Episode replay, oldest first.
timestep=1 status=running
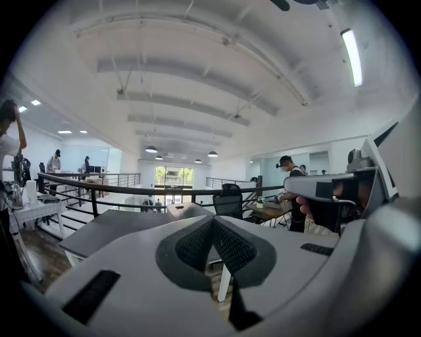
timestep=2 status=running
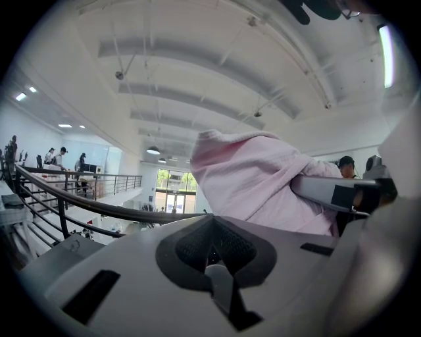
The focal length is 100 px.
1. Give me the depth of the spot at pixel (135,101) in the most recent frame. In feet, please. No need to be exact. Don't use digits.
eight feet
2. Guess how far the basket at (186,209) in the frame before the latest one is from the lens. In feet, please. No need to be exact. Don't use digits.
two feet
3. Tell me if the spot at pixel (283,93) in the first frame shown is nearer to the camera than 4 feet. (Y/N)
N
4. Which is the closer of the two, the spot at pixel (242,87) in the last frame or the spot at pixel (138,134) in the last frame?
the spot at pixel (242,87) in the last frame
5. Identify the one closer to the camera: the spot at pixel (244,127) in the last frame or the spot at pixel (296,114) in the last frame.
the spot at pixel (296,114) in the last frame
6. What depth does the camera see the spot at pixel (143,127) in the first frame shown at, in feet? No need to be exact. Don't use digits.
fourteen feet
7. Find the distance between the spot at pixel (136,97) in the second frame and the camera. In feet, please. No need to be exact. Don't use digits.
eight feet
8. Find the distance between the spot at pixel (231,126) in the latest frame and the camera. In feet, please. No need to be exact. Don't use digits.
fourteen feet
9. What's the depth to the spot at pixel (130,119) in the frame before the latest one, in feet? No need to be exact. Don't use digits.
eleven feet
